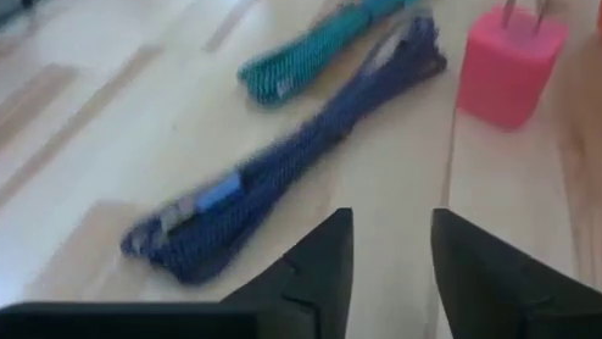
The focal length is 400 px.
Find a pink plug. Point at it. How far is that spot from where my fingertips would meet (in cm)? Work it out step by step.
Where the fingertips would meet: at (394, 223), depth ~ 10.9 cm
Pink plug: at (509, 65), depth ~ 15.8 cm
Ahead = object depth - fingertip depth = 15.8 - 10.9 = 4.9 cm
Right of the fingertips ~ 5.1 cm
Down from the fingertips ~ -5.5 cm
Distance = sqrt(ahead**2 + right**2 + down**2) = sqrt(4.9**2 + 5.1**2 + (-5.5)**2) = 9.0 cm
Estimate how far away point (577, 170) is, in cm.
16.1
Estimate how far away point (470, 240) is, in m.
0.083
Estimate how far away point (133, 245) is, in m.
0.131
